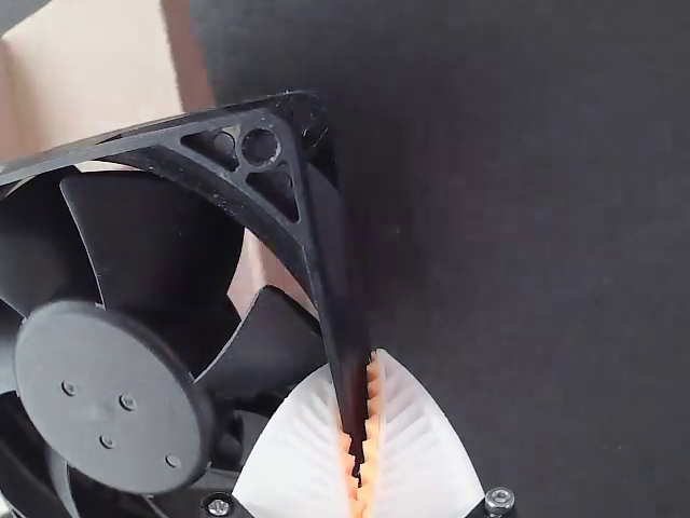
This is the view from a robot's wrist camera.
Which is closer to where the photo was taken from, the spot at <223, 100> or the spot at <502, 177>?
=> spot at <502, 177>
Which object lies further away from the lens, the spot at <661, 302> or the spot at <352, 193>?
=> spot at <352, 193>
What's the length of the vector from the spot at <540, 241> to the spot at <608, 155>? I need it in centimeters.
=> 7
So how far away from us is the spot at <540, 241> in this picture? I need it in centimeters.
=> 33
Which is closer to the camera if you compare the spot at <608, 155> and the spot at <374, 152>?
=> spot at <608, 155>
